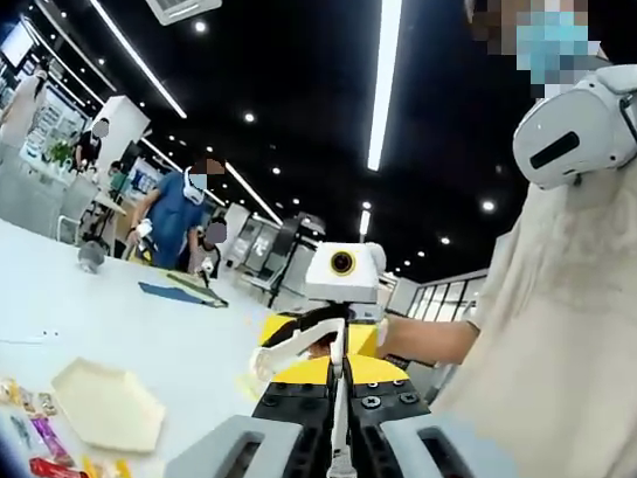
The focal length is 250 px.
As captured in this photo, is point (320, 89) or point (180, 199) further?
point (320, 89)

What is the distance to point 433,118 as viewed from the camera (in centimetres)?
201.9

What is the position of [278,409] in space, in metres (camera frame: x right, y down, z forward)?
(-0.013, 0.052, 0.062)

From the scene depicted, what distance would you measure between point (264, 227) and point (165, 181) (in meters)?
4.141

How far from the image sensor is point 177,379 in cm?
45.0

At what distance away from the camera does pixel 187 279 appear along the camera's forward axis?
1.417m

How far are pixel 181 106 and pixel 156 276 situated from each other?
12.055 ft

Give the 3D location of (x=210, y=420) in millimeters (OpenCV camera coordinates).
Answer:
(-230, 371, 375)

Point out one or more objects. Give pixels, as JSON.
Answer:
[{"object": "hexagonal container", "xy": [108, 403]}, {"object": "white counter", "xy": [94, 321]}]

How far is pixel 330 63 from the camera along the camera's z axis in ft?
6.366

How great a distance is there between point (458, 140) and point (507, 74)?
3.241ft

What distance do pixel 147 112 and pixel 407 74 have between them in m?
5.408

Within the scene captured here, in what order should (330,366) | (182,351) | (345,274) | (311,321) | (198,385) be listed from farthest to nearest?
(182,351), (198,385), (345,274), (311,321), (330,366)

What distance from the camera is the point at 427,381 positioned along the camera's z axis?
2.348 meters

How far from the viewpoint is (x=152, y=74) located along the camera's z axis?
2418 mm

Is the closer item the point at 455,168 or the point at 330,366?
the point at 330,366

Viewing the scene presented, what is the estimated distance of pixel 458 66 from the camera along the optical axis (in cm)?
135.3

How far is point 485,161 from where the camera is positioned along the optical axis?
2130 mm
